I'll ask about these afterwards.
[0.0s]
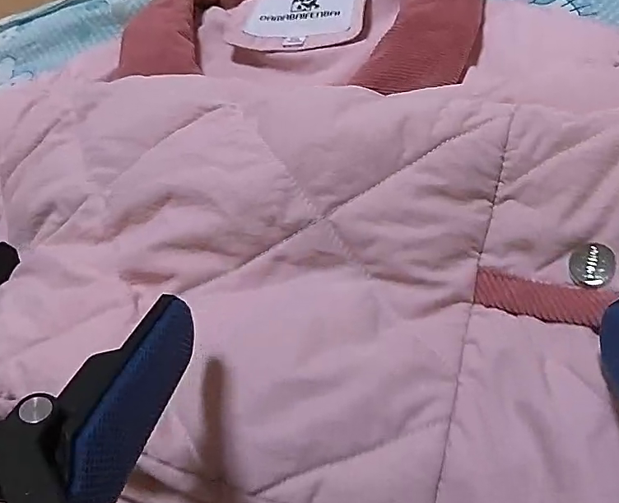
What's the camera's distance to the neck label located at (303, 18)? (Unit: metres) 0.290 metres.
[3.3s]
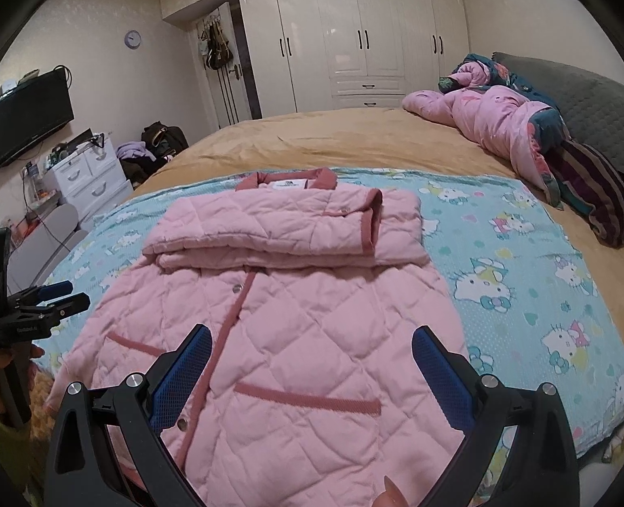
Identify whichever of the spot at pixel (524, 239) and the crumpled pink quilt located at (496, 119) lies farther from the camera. The crumpled pink quilt located at (496, 119).
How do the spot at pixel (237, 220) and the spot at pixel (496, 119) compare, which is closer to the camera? The spot at pixel (237, 220).
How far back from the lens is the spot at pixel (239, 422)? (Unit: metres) 0.187 metres.
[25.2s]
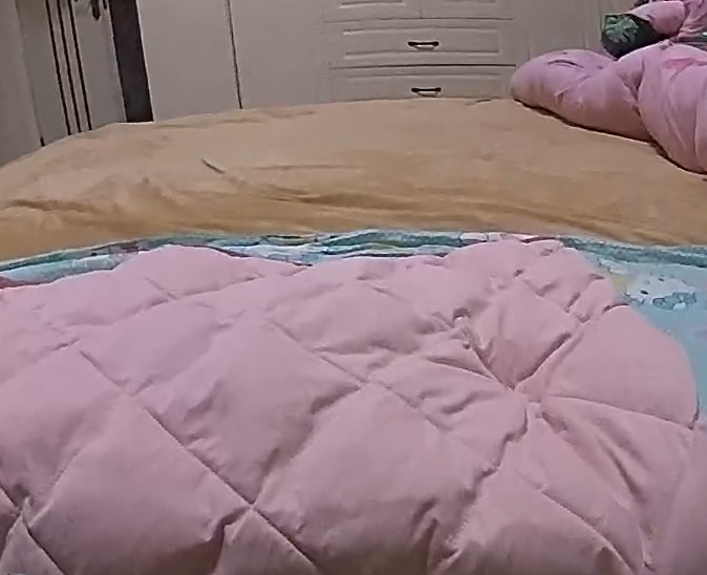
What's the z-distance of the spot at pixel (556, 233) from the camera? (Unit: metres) 0.730 metres.
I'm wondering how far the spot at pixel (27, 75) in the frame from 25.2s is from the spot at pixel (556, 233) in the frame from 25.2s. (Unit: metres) 3.361 metres.
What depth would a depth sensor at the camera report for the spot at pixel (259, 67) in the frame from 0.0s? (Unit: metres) 0.283 metres.
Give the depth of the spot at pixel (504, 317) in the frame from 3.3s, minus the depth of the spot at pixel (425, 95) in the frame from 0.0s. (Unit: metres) 0.092 metres.
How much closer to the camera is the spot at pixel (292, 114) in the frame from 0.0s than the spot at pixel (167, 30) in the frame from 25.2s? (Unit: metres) 2.420 metres.
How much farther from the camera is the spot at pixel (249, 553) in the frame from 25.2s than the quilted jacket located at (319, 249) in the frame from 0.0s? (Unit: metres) 0.063 metres.
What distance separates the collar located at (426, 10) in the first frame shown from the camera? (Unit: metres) 0.243 metres.
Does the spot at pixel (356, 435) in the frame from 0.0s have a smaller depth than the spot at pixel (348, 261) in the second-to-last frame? Yes.
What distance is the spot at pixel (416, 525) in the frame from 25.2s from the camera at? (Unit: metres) 0.213 metres.
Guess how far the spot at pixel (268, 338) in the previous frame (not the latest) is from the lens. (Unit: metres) 0.263 metres.
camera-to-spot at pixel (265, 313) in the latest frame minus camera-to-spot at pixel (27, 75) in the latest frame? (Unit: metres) -2.826 metres.
